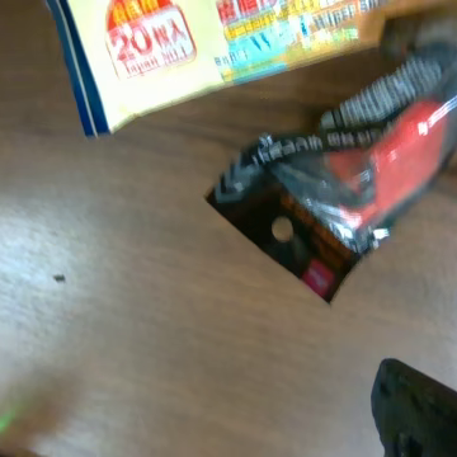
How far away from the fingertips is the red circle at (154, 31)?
about 13.6 cm

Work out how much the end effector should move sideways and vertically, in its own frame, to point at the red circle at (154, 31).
left 0.9 cm, up 7.4 cm

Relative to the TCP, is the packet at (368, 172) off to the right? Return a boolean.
true

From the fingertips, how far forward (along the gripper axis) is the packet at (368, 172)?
about 7.2 cm

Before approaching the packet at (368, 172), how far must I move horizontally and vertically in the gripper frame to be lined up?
right 7.0 cm, up 2.8 cm

